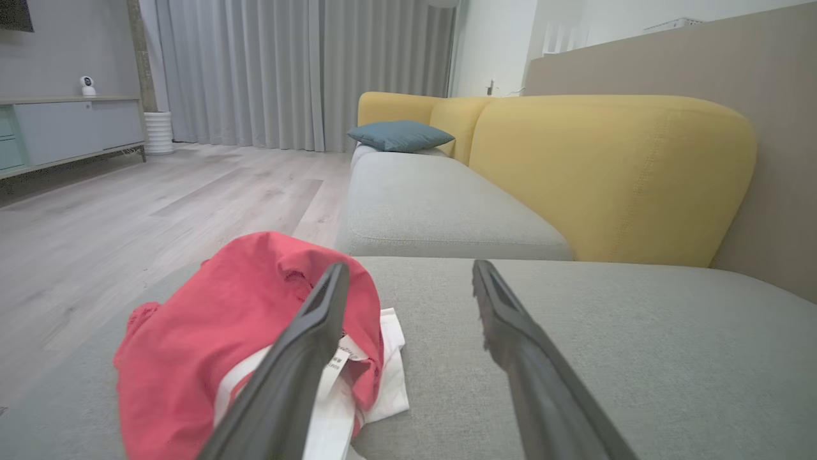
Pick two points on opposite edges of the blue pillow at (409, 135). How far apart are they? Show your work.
Physical size ~ 63.7 cm
Opposite edges: (347, 133), (454, 138)
Size in the image = sqrt((454 - 347)**2 + (138 - 133)**2) = 107 px
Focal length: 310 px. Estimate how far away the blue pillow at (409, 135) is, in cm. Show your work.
Depth = focal length * physical size / size in the image = 310 * 63.7 / 107 = 184.6 cm
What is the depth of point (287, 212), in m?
1.670
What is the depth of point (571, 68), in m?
1.343
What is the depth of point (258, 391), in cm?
6.1
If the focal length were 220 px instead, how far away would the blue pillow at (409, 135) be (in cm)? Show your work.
Depth = focal length * physical size / size in the image = 220 * 63.7 / 107 = 131.0 cm
